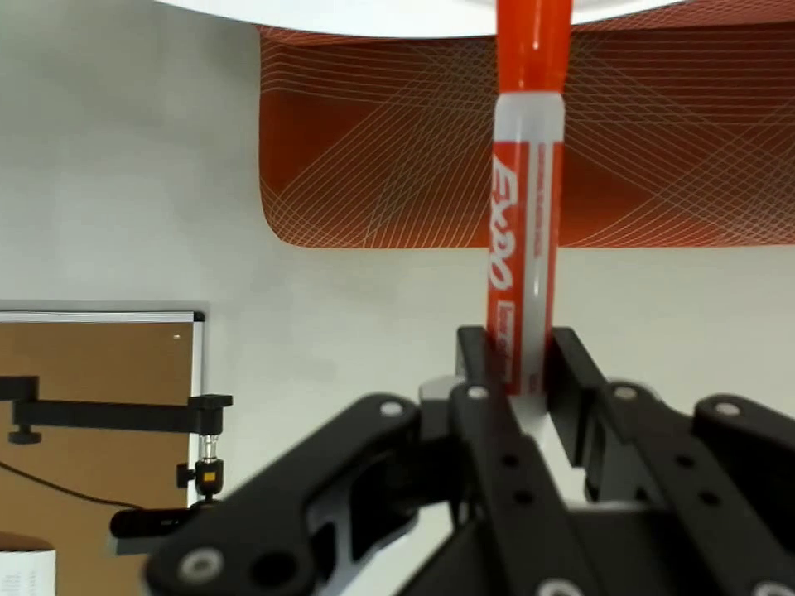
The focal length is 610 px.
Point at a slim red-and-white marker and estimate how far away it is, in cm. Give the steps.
Pixel: (544, 50)
Edges: (491, 195), (559, 198)
Span in pixels = √((559 - 491)² + (198 - 195)²) = 68 px
True span ≈ 1.7 cm
Distance from the camera = focal length · true span / span in pixels = 610 · 1.7 / 68 = 15.2 cm
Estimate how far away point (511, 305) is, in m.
0.156
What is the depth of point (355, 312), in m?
1.199
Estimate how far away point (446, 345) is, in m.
1.189
